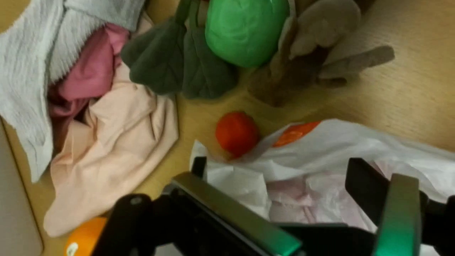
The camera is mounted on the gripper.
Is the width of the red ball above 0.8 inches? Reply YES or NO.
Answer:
YES.
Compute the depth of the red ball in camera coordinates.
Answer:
10.6 inches.
